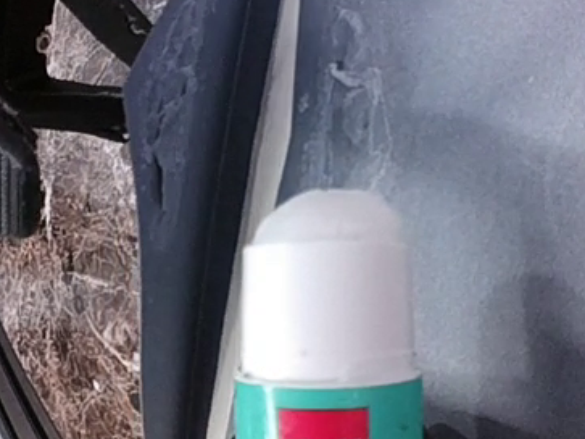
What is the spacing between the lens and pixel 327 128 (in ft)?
0.403

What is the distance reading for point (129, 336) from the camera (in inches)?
6.88

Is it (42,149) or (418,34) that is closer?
(418,34)

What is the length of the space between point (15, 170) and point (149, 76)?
0.141 ft

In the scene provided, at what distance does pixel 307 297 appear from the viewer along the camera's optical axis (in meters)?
0.058

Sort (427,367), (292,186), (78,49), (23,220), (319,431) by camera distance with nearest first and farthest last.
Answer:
(319,431) < (23,220) < (427,367) < (292,186) < (78,49)

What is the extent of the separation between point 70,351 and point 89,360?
0.059 feet

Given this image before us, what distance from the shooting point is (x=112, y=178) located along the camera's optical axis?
0.193m

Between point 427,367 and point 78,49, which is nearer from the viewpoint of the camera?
point 427,367

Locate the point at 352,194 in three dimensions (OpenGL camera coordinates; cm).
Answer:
(0.7, 0.3, -6.5)

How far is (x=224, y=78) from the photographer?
0.129m

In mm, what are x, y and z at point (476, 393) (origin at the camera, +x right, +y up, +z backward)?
(33, -32, -93)

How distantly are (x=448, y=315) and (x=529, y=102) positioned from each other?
0.042 metres

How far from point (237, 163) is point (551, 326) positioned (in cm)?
8.3

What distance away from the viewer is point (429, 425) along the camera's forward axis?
9.9 centimetres

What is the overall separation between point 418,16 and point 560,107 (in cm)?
3.8

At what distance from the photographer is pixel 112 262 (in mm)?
186

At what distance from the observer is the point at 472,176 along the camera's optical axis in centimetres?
9.8

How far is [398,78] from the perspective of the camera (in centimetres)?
11.1

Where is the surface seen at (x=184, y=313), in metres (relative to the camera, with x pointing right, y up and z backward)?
(-0.026, -0.023, -0.132)

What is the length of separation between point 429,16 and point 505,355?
0.069m

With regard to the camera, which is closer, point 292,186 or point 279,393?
point 279,393

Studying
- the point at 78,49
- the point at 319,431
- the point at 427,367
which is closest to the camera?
the point at 319,431
